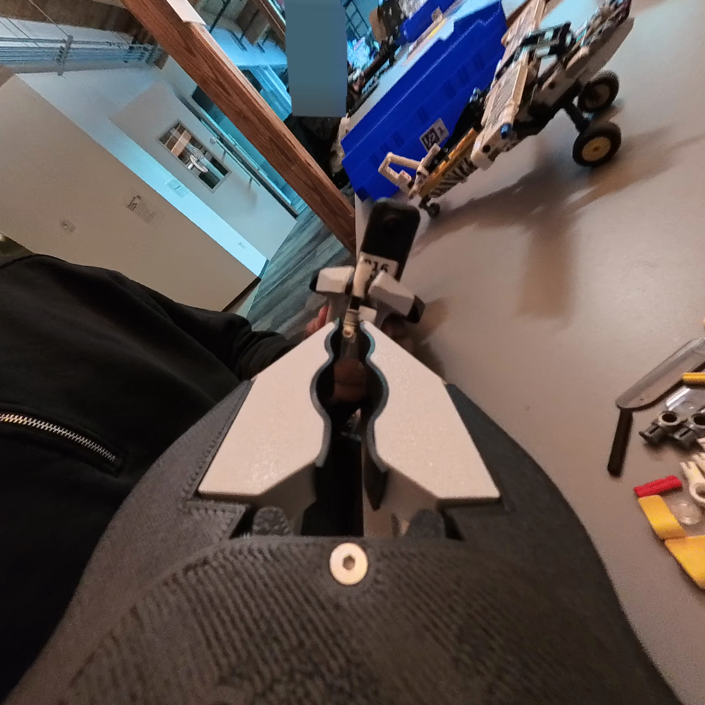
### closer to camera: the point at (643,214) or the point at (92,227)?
The point at (643,214)

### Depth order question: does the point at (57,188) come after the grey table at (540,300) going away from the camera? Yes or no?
Yes

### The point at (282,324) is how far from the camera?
2.70 metres

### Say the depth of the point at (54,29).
3.33 metres

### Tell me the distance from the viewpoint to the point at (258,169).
4.76 metres

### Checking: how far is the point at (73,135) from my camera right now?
3.19 metres

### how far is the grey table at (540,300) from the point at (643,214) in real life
0.08 metres

